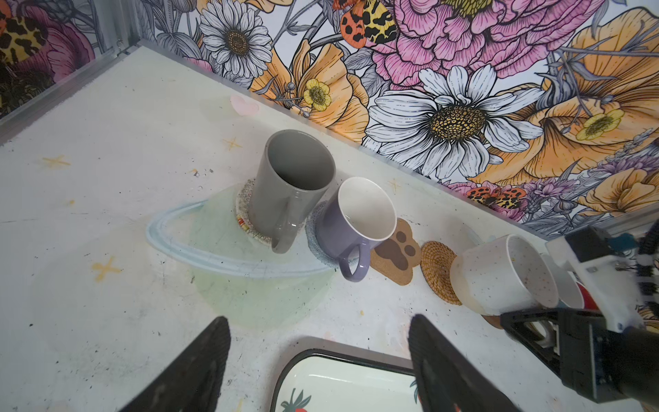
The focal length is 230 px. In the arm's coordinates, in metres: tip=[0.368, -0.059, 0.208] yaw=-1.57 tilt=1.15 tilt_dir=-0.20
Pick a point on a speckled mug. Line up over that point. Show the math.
Speckled mug: at (499, 278)
Spot straight below the gripper: (242, 365)
Gap right in the picture ≈ 0.287 m
Gap up in the picture ≈ 0.082 m
Picture right, in the arm's axes = (cos(yaw), sin(yaw)) = (cos(-1.57), sin(-1.57)) = (0.001, -1.000)
Picture up, in the arm's axes = (-sin(yaw), cos(yaw)) = (1.000, 0.001)
Move = gap right · picture right + gap up · picture up = 0.287 · (0.001, -1.000) + 0.082 · (1.000, 0.001) = (0.082, -0.287) m
New position = tip + move = (0.368, -0.059) + (0.082, -0.287) = (0.450, -0.346) m
Length of the move = √(0.082² + (-0.287)²) = 0.298 m
Lined up before the move (within 0.02 m)? 0.298 ≥ 0.02, so no
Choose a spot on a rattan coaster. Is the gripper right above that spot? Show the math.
Rattan coaster: at (437, 271)
Spot straight below the gripper: (242, 365)
Gap right in the picture ≈ 0.311 m
Gap up in the picture ≈ 0.131 m
Picture right, in the arm's axes = (cos(yaw), sin(yaw)) = (cos(-1.57), sin(-1.57)) = (0.001, -1.000)
Picture up, in the arm's axes = (-sin(yaw), cos(yaw)) = (1.000, 0.001)
Move = gap right · picture right + gap up · picture up = 0.311 · (0.001, -1.000) + 0.131 · (1.000, 0.001) = (0.131, -0.311) m
New position = tip + move = (0.368, -0.059) + (0.131, -0.311) = (0.499, -0.370) m
Length of the move = √(0.131² + (-0.311)²) = 0.337 m
Lined up (within 0.02 m)? 0.337 ≥ 0.02, so no
